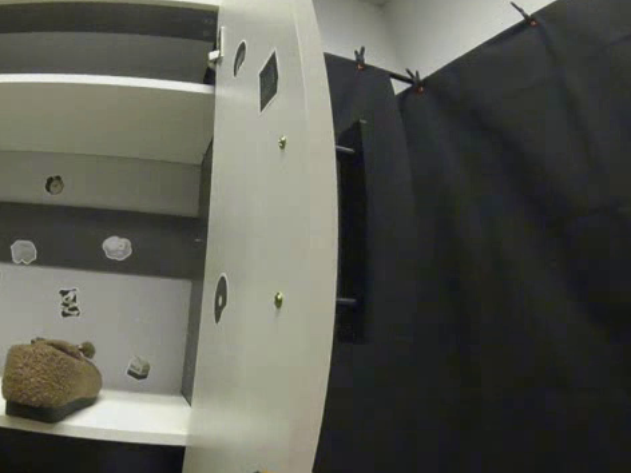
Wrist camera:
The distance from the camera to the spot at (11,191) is 60.4 cm.
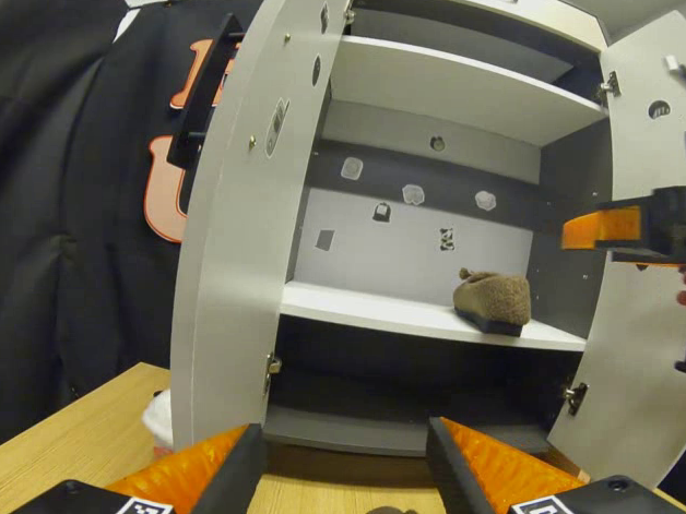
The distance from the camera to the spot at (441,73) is 51.5 cm.
